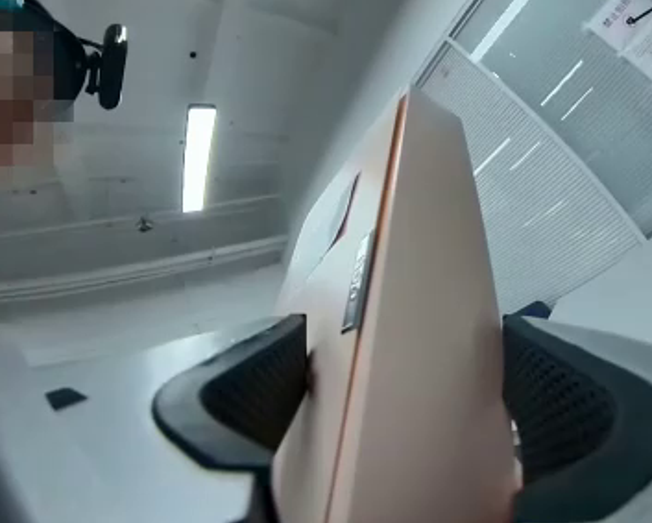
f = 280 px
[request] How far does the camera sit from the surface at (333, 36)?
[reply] around 2.08 m
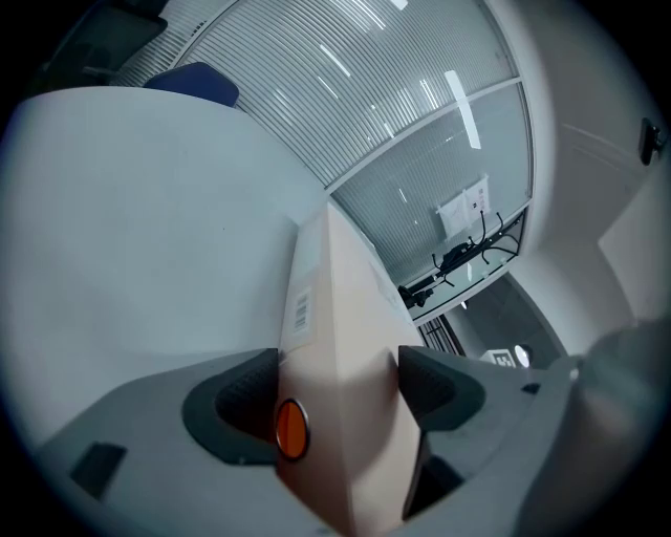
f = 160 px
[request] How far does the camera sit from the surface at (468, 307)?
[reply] around 3.94 m
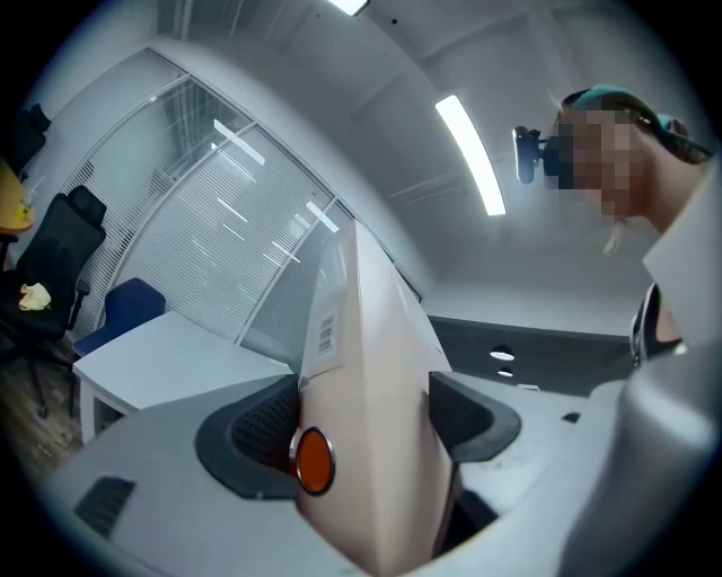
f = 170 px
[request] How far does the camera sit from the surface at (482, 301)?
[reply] around 2.11 m
